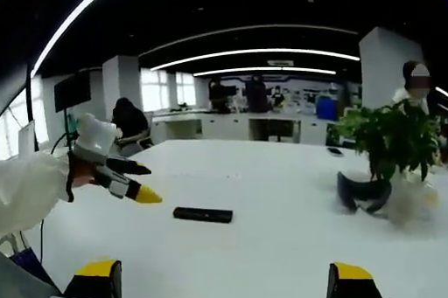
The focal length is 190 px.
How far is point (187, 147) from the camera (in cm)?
107.0
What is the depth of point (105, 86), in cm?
284.6
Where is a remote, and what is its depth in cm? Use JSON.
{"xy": [202, 214], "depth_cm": 43.0}
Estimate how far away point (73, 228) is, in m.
0.376
